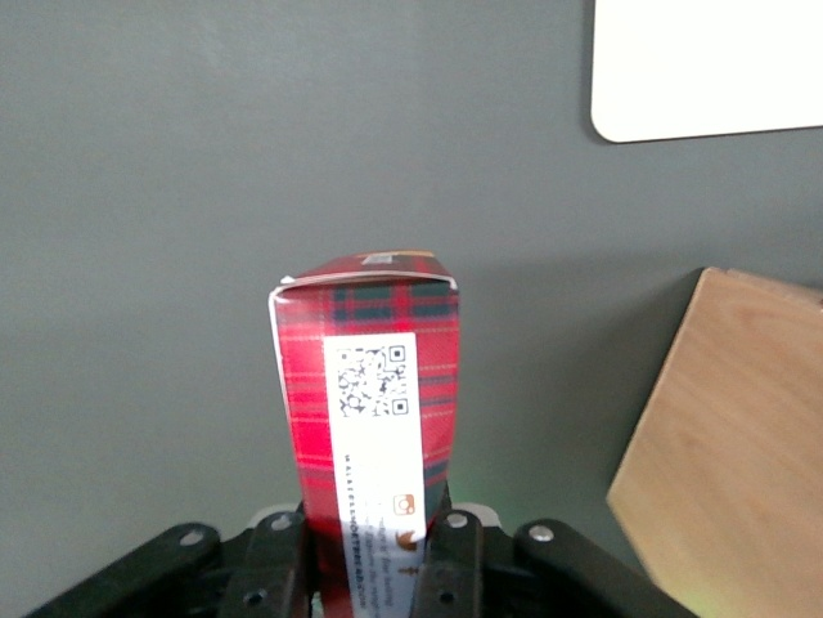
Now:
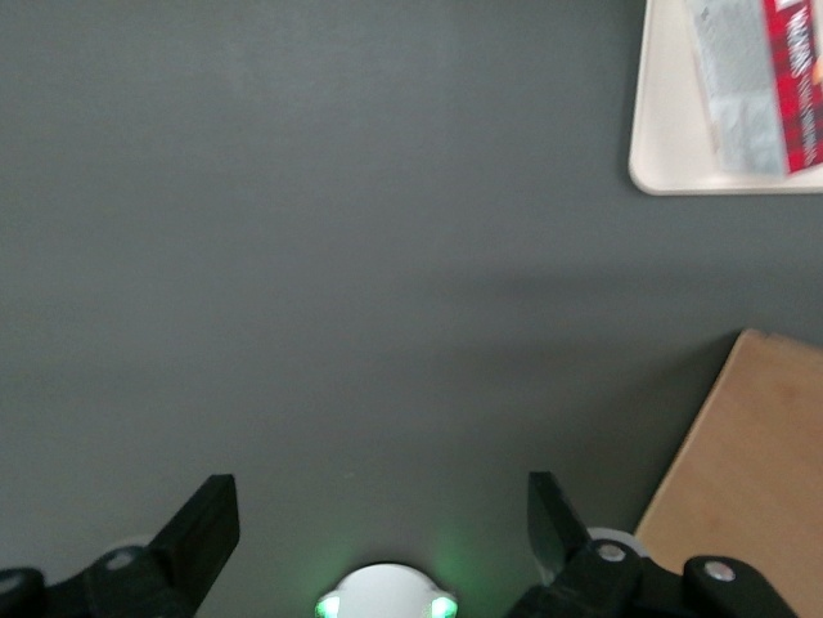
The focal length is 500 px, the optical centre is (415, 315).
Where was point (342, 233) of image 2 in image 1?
[326, 200]
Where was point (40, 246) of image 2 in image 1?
[31, 233]
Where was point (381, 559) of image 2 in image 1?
hidden
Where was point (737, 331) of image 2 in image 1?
[699, 270]
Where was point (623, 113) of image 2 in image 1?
[582, 68]
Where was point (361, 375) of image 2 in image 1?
hidden
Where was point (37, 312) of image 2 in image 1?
[33, 299]
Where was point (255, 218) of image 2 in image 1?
[241, 191]
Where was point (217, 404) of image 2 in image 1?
[218, 376]
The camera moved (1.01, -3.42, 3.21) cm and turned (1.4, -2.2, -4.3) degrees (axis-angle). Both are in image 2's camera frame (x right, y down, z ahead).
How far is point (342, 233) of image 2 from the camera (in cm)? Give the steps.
In image 1: (326, 200)
Lens distortion: small
With the camera's turn undone = (326, 200) rotated by (-1.4, 2.2, 4.3) degrees = (354, 208)
Shift in y = 208 - 233 = -25 px
Pixels from centre = 208 - 315 = -107 px
Depth = (focal length * move down - pixels from centre * move ahead) / shift = (500 * (-3.42) - (-107) * 3.21) / (-25) = (-1710 - (-343.47)) / (-25) = -1366.53 / (-25) = 54.7 cm
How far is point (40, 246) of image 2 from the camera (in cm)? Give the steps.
In image 1: (31, 233)
Lens distortion: small
With the camera's turn undone = (31, 233) rotated by (-1.4, 2.2, 4.3) degrees = (69, 221)
Shift in x = 69 - 40 = 29 px
Pixels from centre = 69 - 415 = -346 px
Depth = (focal length * move right - pixels from centre * move ahead) / shift = (500 * 1.01 - (-346) * 3.21) / 29 = (505 - (-1110.66)) / 29 = 1615.66 / 29 = 55.7 cm
